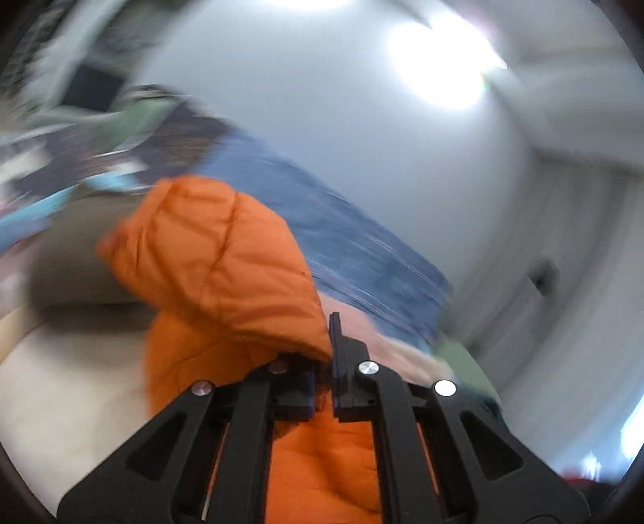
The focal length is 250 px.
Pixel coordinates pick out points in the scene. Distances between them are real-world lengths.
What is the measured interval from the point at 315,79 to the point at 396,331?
4.511ft

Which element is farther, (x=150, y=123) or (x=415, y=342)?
(x=415, y=342)

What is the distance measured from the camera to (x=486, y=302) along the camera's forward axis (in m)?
1.41

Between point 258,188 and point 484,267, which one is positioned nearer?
point 258,188

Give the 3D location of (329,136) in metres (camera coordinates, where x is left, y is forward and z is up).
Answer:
(-0.033, 1.164, 0.652)

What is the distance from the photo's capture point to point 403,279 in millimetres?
1305

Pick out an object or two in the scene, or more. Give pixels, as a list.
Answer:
- orange jacket (226, 258)

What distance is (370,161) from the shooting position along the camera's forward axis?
124.7cm

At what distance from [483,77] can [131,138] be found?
7.022 ft

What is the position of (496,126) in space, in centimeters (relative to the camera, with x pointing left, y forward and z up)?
(-125.0, 126.9, 98.9)

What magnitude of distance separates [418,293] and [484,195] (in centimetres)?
88.7

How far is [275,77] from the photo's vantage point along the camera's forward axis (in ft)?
3.32

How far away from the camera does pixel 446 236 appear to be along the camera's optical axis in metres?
1.51

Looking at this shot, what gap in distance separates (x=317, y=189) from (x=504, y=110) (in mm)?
1582

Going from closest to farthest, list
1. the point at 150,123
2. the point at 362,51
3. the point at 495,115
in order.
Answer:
the point at 150,123 < the point at 362,51 < the point at 495,115

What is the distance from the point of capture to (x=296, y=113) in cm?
109.7

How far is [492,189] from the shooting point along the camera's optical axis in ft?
4.75

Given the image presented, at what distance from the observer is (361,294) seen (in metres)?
1.17
